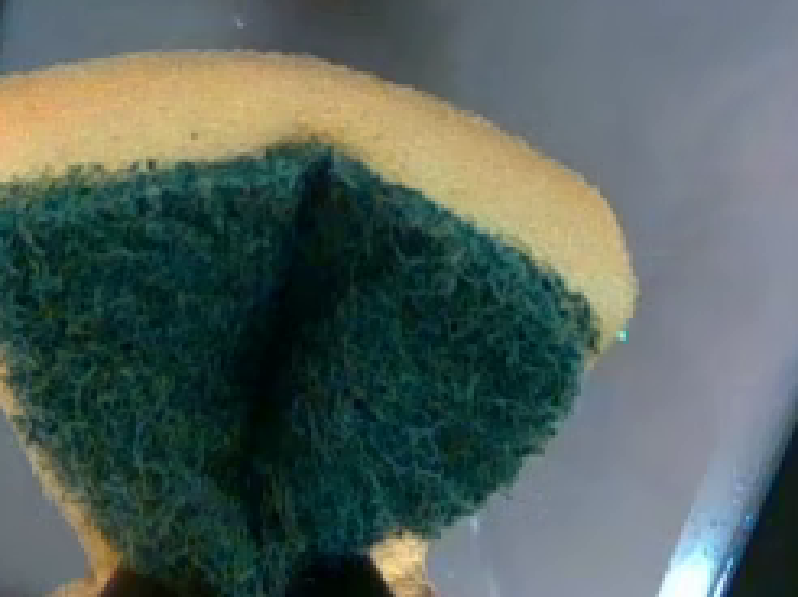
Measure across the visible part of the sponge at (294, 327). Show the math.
Physical span ≈ 5.0 cm
Opposite edges: (35, 466), (576, 177)
Span in pixels = √((576 − 35)² + (466 − 177)²) = 613 px
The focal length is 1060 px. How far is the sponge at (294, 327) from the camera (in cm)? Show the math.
Distance from the camera = focal length × physical span ÷ span in pixels = 1060 × 5.0 ÷ 613 = 8.6 cm
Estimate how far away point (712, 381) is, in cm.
21.0
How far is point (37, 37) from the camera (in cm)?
20.0
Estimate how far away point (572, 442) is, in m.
0.214
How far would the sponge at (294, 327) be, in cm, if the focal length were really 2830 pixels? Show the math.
Distance from the camera = focal length × physical span ÷ span in pixels = 2830 × 5.0 ÷ 613 = 23.1 cm
